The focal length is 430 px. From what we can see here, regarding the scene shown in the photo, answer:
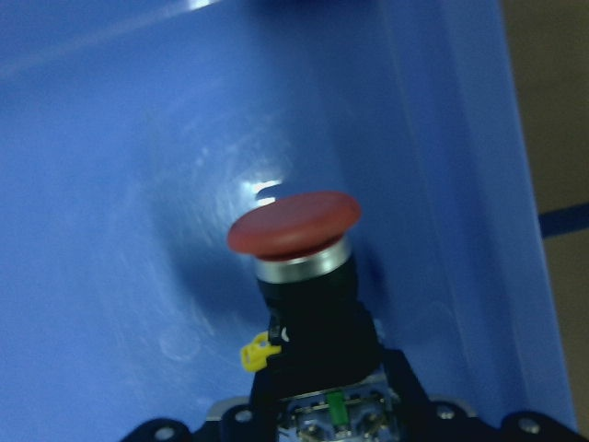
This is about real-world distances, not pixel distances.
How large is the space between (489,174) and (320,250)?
0.078m

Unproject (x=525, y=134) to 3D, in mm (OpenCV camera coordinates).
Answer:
(85, -33, 159)

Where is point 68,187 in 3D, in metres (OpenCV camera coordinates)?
(-0.088, -0.014, 0.165)

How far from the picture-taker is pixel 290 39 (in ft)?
0.492

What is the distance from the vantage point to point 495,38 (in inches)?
5.54

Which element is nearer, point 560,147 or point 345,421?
point 345,421

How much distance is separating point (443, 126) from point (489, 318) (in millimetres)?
76

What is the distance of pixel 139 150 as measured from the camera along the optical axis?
0.161 metres

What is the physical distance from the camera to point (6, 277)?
17.3cm

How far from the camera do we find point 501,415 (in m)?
0.177

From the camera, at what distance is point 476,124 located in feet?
0.485

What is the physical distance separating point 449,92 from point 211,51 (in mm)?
85

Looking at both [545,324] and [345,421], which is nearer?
[345,421]

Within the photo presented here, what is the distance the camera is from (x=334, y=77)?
0.154 m

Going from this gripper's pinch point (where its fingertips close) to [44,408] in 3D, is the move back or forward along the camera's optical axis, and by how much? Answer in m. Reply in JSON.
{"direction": "forward", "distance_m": 0.026}

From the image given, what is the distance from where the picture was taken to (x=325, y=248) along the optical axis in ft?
0.363

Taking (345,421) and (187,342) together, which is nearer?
(345,421)

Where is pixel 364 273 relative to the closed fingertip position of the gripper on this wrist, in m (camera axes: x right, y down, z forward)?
(0.015, -0.037, 0.010)

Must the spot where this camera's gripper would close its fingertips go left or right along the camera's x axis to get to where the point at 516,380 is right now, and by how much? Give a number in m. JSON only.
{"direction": "right", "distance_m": 0.074}

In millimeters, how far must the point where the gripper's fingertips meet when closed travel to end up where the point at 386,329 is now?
31

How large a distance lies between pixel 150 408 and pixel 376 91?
0.529 feet

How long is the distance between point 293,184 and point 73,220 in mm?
88

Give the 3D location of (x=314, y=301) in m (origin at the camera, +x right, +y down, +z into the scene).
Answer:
(0.005, 0.021, 0.113)

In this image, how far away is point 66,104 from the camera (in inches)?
6.21

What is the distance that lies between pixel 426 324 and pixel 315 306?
0.079 metres
